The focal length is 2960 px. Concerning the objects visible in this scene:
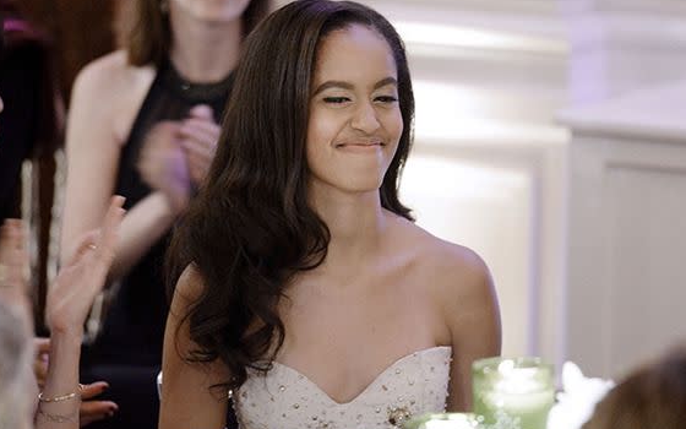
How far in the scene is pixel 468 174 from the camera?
8700mm

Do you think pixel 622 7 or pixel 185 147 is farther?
pixel 622 7

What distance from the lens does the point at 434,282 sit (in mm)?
5350

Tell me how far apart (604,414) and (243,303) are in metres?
2.40

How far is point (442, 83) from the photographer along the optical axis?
868 centimetres

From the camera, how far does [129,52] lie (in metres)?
7.01

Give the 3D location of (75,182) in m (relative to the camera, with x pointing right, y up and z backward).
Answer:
(-0.62, 0.08, -6.89)

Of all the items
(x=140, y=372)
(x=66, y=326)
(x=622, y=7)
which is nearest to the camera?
(x=66, y=326)

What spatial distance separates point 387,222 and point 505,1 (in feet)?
10.8

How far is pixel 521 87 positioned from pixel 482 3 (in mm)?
282

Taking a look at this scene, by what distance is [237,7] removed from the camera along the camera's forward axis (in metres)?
6.77

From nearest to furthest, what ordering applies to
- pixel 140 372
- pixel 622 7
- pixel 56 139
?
pixel 140 372 < pixel 56 139 < pixel 622 7

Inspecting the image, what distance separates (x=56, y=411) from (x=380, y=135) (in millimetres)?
747

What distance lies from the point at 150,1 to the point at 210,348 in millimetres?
1988

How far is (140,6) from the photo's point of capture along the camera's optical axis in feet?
22.7

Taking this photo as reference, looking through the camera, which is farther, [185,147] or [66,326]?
[185,147]

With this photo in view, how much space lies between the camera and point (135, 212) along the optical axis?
667cm

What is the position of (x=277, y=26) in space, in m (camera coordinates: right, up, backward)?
(-0.11, 0.32, -5.10)

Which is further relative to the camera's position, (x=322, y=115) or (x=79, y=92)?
(x=79, y=92)

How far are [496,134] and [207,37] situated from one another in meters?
1.97

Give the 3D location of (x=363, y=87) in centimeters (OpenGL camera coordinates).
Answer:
(3, 22, -502)

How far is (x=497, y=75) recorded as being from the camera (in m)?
8.61

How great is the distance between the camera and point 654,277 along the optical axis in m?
7.83
